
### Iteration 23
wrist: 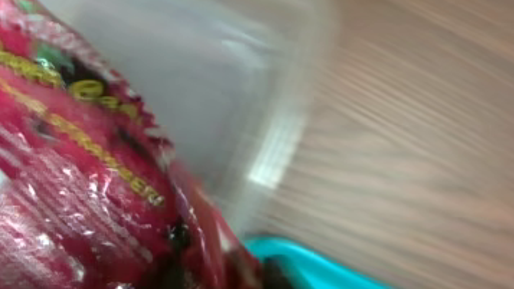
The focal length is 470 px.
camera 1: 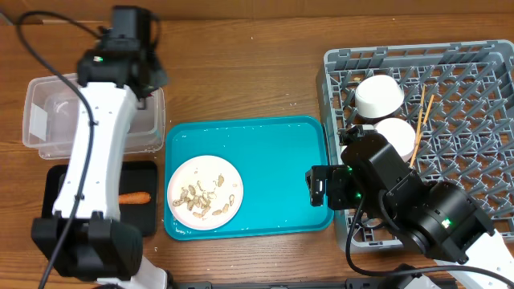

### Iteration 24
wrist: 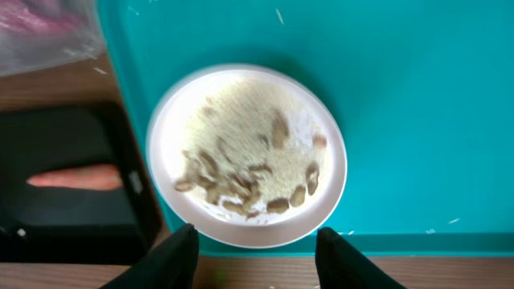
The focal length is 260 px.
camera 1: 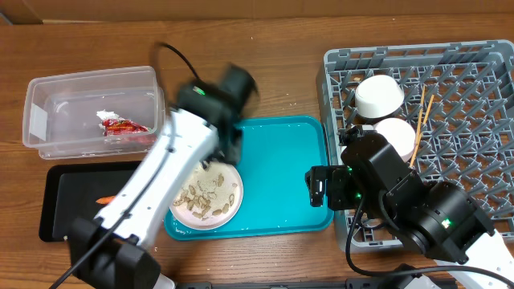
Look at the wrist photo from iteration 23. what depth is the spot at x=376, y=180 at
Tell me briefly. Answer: It's roughly 32.4 cm from the lens.
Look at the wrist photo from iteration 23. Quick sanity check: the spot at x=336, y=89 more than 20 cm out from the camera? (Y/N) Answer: Y
